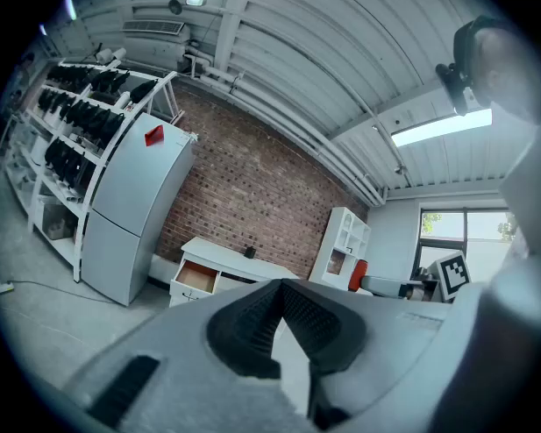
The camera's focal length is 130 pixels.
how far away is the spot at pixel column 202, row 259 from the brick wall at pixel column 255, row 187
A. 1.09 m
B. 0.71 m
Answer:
A.
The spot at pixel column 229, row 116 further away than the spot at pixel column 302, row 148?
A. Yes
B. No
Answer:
B.
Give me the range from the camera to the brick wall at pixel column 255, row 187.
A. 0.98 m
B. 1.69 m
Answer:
B.
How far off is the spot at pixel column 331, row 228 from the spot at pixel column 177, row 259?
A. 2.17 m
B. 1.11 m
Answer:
A.
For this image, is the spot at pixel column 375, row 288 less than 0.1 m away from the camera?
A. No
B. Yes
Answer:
A.
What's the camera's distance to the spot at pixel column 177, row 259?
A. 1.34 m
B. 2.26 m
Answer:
A.
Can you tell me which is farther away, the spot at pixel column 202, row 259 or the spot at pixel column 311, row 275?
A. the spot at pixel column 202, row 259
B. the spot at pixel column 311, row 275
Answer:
B.
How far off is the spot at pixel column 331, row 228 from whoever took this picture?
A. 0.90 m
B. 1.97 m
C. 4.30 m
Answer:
B.
